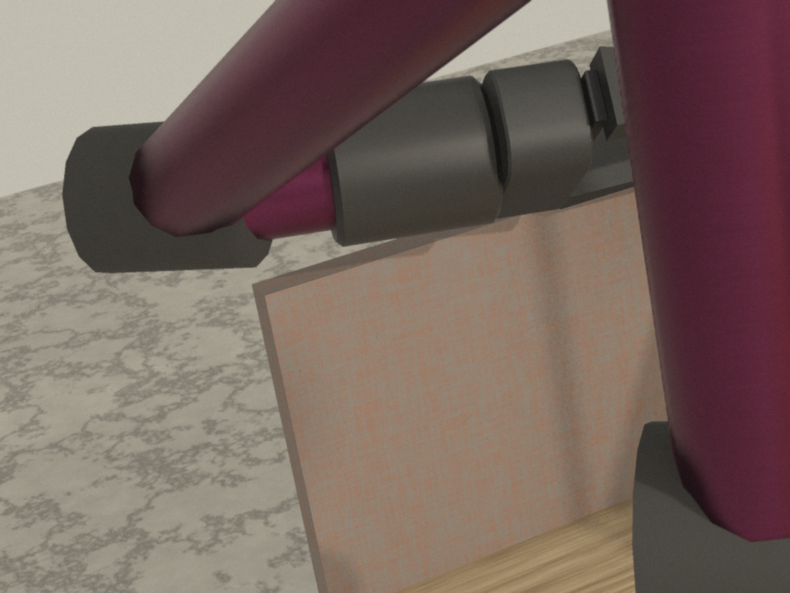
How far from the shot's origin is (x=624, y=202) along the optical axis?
77.0 cm

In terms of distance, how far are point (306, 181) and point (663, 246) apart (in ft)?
0.967

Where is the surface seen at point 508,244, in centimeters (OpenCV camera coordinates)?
(5.9, -2.7, 74.8)

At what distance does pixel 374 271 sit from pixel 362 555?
0.157 meters

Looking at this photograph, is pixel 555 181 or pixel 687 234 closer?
pixel 687 234

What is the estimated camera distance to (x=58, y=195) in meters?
4.540

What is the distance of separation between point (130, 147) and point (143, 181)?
3.2cm

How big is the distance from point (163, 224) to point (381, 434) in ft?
0.621

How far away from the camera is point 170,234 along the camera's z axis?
2.058 feet

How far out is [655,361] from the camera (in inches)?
31.89

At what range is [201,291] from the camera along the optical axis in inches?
140.37

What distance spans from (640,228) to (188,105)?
0.231 metres

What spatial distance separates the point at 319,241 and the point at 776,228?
3424 mm

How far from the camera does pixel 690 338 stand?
378 mm

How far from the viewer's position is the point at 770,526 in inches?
15.97

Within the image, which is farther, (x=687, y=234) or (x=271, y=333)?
(x=271, y=333)

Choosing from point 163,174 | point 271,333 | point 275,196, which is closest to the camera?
point 163,174

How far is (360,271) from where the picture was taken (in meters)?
0.717

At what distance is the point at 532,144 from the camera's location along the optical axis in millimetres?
628

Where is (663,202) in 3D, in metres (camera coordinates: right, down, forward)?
(0.067, -0.023, 0.359)

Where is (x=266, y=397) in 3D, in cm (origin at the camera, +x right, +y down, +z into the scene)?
(-26.3, 20.6, 295.2)

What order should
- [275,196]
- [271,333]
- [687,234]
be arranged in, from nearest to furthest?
1. [687,234]
2. [275,196]
3. [271,333]
